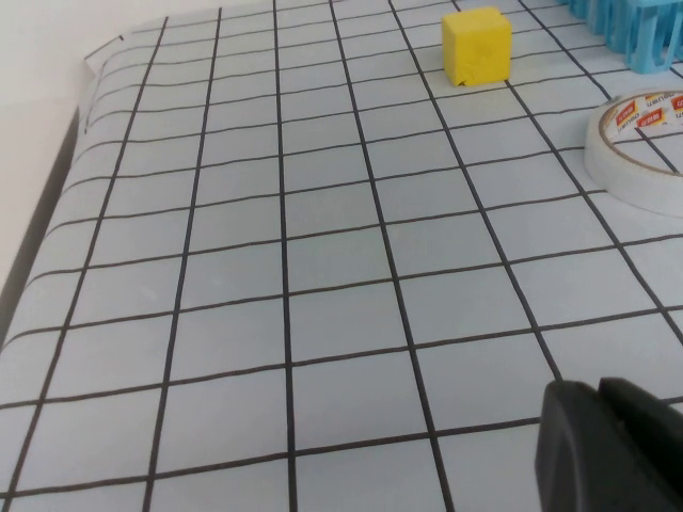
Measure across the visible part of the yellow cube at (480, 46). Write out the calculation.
Actual size ≈ 4.7 cm
Edge pixels: (443, 46), (510, 46)
Size in the image = 510 - 443 = 67 px
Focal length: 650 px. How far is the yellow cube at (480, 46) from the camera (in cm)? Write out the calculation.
Distance = focal length · actual size / size in the image = 650 · 4.7 / 67 = 45.6 cm
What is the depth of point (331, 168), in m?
0.396
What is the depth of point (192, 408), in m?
0.261
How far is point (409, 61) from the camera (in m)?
0.509
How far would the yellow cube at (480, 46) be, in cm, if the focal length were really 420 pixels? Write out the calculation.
Distance = focal length · actual size / size in the image = 420 · 4.7 / 67 = 29.5 cm
